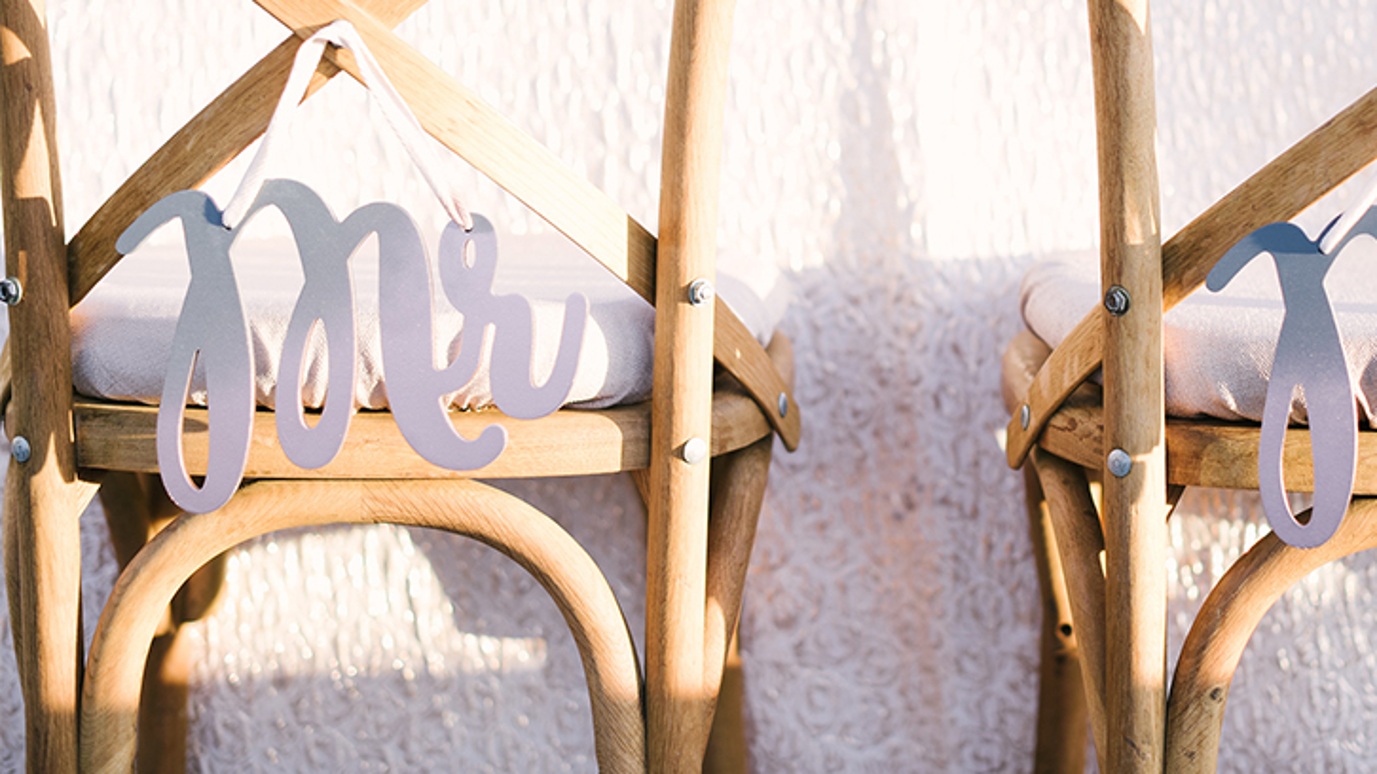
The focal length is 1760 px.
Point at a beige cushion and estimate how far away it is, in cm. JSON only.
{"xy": [274, 283], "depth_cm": 94.6}
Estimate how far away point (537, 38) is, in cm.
127.5
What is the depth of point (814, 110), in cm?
126.4
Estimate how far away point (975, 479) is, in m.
1.241
